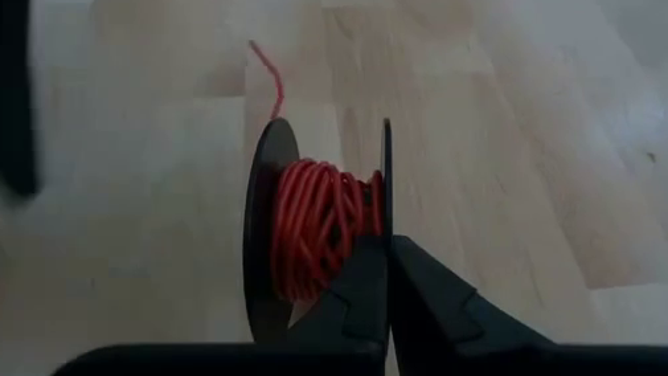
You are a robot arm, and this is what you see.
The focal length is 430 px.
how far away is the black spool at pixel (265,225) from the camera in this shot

It's roughly 4.2 inches from the lens.

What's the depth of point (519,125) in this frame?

Estimated at 7.9 inches.

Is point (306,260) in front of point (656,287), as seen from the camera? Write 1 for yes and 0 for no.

1

